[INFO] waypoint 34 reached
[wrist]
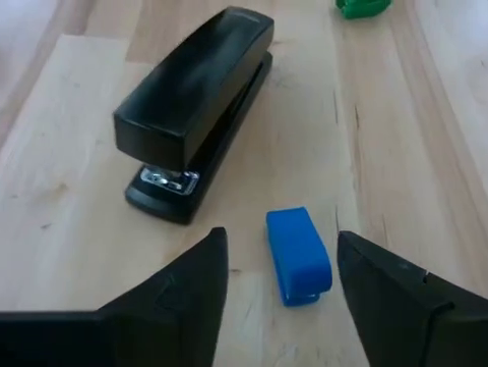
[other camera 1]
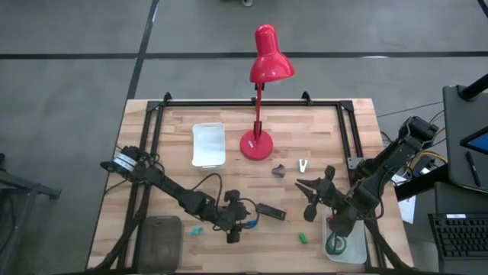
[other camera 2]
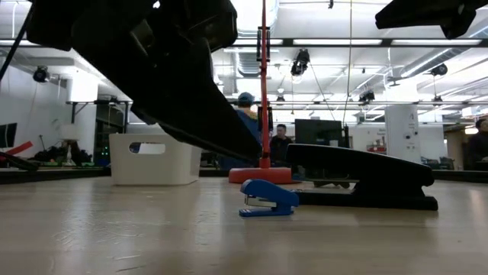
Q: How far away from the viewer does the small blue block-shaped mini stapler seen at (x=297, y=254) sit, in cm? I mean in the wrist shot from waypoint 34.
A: 12.6 centimeters.
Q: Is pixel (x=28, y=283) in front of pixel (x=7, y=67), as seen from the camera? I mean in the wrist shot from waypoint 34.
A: Yes.
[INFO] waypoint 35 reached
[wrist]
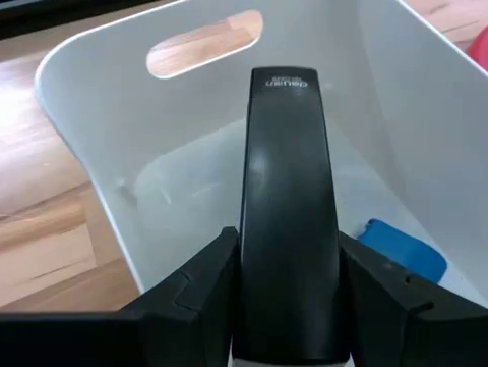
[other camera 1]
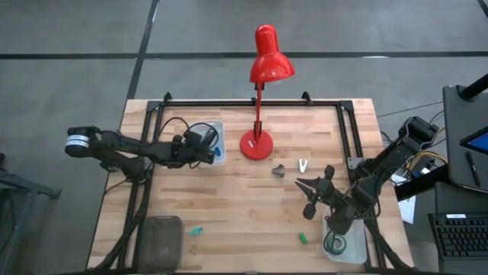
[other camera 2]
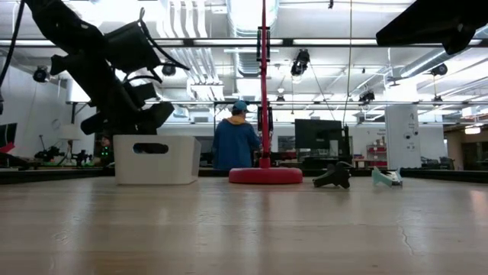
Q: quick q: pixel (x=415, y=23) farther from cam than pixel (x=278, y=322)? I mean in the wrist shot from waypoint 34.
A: Yes.
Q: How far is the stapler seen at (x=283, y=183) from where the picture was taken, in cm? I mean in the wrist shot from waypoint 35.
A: 9.9 centimeters.
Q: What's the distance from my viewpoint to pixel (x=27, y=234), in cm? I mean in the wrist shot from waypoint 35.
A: 17.0 centimeters.
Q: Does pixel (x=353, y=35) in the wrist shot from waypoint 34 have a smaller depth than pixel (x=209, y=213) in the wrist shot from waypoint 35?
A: No.
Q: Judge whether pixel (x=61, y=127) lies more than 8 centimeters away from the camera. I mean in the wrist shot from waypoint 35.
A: Yes.
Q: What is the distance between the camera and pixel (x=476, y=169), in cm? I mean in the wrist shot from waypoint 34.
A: 17.8 centimeters.
